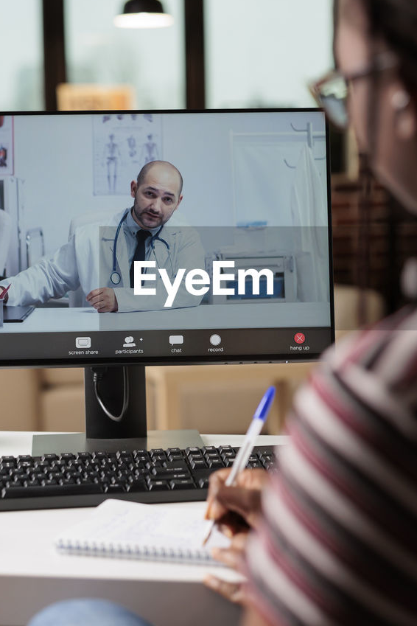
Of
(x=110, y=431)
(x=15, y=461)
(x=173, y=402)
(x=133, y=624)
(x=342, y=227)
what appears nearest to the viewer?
(x=133, y=624)

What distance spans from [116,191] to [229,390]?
2394mm

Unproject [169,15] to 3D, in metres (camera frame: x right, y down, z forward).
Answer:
(-0.18, -1.40, 4.43)

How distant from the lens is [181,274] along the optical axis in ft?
4.34

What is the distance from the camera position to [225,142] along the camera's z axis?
1.33 meters

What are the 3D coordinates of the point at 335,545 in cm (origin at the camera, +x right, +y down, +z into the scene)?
(6, 11, 44)

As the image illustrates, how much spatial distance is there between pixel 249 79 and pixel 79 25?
3.06 ft

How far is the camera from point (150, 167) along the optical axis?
1.31 meters

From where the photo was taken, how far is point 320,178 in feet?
4.36

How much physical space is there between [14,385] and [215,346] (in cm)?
219

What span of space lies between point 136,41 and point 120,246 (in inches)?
152

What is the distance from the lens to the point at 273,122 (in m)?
1.33

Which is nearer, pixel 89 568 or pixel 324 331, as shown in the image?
pixel 89 568

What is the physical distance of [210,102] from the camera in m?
5.00

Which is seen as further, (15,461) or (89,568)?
(15,461)

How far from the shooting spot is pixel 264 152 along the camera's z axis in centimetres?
132

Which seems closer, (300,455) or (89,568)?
(300,455)

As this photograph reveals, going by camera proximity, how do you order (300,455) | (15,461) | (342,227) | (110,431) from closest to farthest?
(300,455), (15,461), (110,431), (342,227)

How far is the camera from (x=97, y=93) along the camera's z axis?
194 inches

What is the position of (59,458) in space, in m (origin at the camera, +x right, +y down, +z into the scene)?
(-0.18, 0.18, 1.17)

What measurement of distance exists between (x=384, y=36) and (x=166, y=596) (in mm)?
553

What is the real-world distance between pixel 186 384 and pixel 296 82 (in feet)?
7.17

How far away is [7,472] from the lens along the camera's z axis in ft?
3.70
